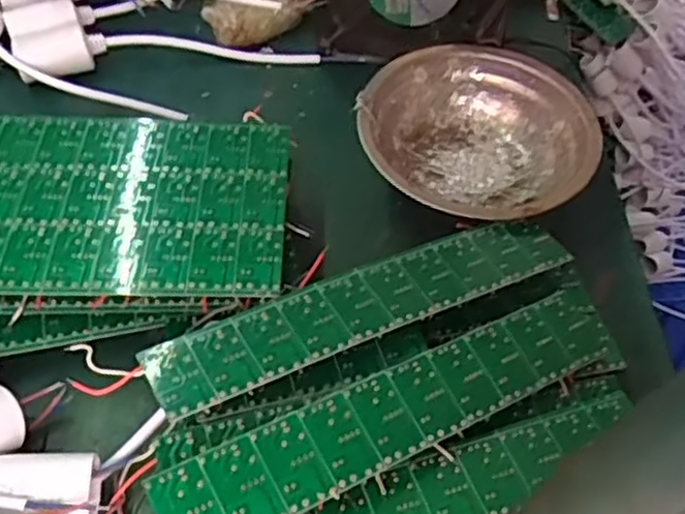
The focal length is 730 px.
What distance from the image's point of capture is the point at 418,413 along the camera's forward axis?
28.9cm

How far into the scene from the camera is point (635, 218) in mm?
907

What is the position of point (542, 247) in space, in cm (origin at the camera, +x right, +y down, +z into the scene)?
(9.9, -0.4, 35.9)

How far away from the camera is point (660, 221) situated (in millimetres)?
916

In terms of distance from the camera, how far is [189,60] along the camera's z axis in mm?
501

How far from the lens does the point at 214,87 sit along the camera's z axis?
0.498m

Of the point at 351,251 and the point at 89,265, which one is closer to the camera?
the point at 89,265

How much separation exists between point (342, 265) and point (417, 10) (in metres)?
0.168

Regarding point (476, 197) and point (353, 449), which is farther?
point (476, 197)

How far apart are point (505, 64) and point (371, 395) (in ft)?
0.780

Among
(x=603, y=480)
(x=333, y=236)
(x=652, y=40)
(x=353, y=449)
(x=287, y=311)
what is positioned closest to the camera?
(x=603, y=480)

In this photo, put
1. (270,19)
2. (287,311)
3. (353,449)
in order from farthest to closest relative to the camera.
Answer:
(270,19) > (287,311) > (353,449)

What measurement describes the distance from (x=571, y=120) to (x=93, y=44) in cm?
29.6

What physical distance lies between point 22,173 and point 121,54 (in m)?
0.156

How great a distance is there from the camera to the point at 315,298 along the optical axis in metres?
0.323

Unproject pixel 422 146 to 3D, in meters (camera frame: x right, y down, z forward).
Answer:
(0.048, -0.064, 0.445)

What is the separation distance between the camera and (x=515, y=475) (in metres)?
0.282

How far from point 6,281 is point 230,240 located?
0.318ft

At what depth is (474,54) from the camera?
0.441 m

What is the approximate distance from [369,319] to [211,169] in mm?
118

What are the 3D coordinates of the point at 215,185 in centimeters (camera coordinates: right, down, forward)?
(-6.1, -3.3, 36.8)

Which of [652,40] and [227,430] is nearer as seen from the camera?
[227,430]

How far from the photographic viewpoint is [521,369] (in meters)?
0.312
